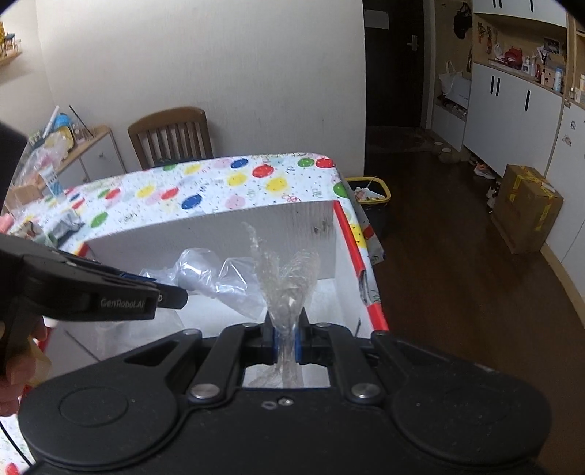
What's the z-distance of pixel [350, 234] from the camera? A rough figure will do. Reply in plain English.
0.2 m from the camera.
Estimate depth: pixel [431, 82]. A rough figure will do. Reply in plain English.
That's 2.1 m.
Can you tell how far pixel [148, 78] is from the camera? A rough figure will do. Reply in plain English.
Depth: 0.9 m.
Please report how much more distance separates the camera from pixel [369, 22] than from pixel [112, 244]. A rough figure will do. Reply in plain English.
It's 1.6 m farther away.
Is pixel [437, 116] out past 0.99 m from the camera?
yes
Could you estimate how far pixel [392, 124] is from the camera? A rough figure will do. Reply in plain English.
Approximately 2.6 m.
